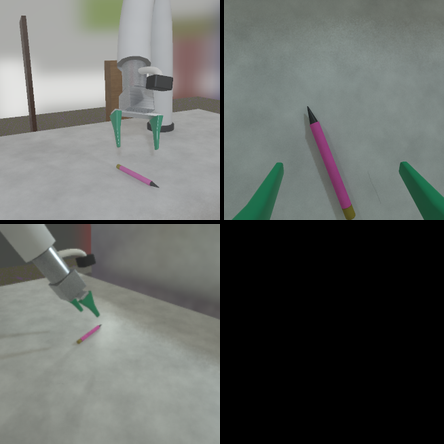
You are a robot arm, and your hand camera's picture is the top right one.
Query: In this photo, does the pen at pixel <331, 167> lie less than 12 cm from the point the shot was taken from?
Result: no
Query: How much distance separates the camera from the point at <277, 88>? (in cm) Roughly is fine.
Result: The point at <277, 88> sits about 17 cm away.
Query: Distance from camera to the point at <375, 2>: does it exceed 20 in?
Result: no
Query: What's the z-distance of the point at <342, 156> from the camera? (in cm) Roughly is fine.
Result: About 18 cm.
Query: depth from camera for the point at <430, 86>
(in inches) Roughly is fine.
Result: The depth is 9 in.
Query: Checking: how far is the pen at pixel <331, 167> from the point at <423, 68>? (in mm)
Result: I'd say 174 mm.
